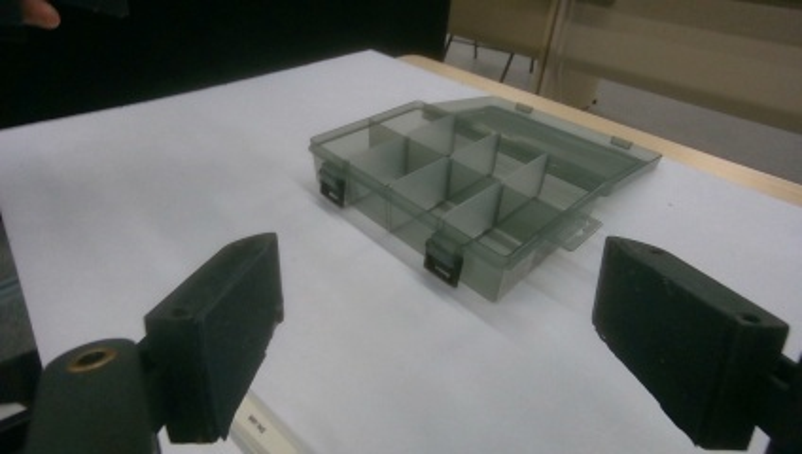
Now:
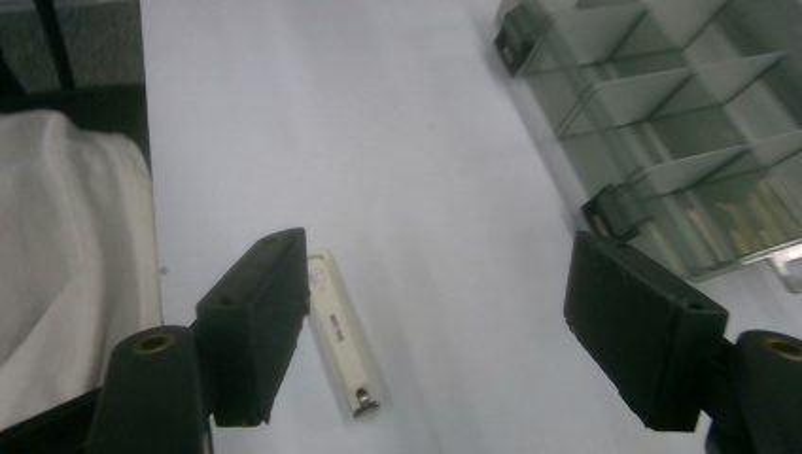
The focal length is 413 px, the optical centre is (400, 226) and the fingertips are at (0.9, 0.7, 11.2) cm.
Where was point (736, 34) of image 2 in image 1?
[472, 135]
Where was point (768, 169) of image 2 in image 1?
[537, 198]
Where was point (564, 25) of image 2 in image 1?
[358, 162]
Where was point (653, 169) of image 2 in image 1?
[447, 215]
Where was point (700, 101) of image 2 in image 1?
[473, 176]
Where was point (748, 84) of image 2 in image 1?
[494, 156]
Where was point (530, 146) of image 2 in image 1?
[373, 244]
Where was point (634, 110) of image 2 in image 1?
[432, 195]
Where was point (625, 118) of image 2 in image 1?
[429, 202]
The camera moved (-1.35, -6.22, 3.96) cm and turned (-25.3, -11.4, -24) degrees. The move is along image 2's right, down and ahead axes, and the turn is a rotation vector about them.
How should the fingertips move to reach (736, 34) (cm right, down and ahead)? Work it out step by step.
Match in image 1: (472, 135)
Lens distortion: small
With the camera's turn undone = (472, 135) rotated by (25.3, 11.4, 24) degrees = (672, -30)
Shift in x = 672 − 736 = -64 px
Pixels from centre = 672 − 400 = 272 px
Depth = (focal length × move right − pixels from centre × move ahead) / shift = (413 × (-1.35) − 272 × 3.96) / (-64) = (-557.55 − 1077.12) / (-64) = -1634.67 / (-64) = 25.5 cm
Right of the camera ≈ 21.0 cm
Down from the camera ≈ -12.0 cm
Offset = (right, down, depth) − fingertips = (21.0, -12.0, 25.5) − (0.9, 0.7, 11.2) = (20.1, -12.7, 14.3) cm
Between the fingers? no
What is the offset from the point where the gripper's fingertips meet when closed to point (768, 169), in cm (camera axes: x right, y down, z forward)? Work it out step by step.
Match in image 1: (537, 198)
Lens distortion: small
With the camera's turn undone = (537, 198) rotated by (25.3, 11.4, 24) degrees = (699, 84)
Shift in y = 84 − 169 = -85 px
Pixels from centre = 84 − 226 = -142 px
Depth = (focal length × move down − pixels from centre × move ahead) / shift = (413 × (-6.22) − (-142) × 3.96) / (-85) = (-2568.86 − (-562.32)) / (-85) = -2006.54 / (-85) = 23.6 cm
Right of the camera ≈ 21.3 cm
Down from the camera ≈ -3.3 cm
Offset = (right, down, depth) − fingertips = (21.3, -3.3, 23.6) − (0.9, 0.7, 11.2) = (20.4, -4.0, 12.4) cm
Between the fingers? no
